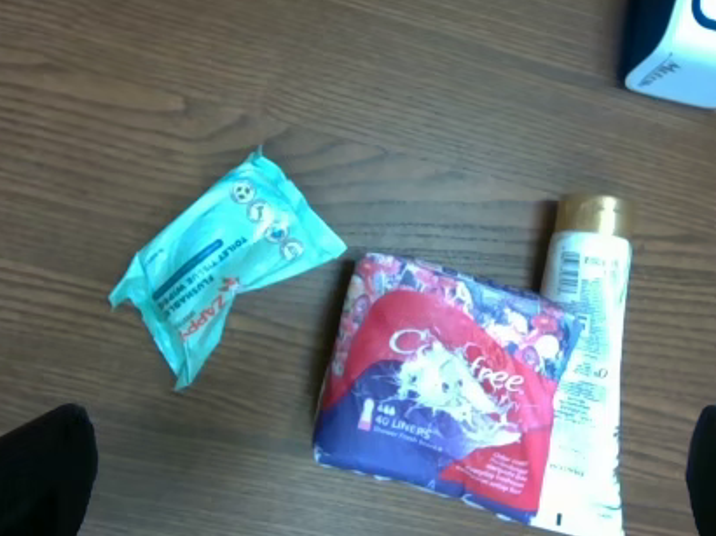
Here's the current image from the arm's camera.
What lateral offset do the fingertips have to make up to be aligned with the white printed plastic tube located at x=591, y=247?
Right: 12.7 cm.
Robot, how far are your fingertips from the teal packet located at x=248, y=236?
About 24.9 cm.
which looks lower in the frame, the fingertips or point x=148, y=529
Point x=148, y=529.
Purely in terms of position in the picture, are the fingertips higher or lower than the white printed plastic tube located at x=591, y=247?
Lower.
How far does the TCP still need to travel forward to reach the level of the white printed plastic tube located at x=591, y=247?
About 23.3 cm.
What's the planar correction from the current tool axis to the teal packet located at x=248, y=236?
Left: 7.6 cm / down: 7.2 cm.
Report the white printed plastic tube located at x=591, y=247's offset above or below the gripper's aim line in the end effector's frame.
Down: 8.2 cm.
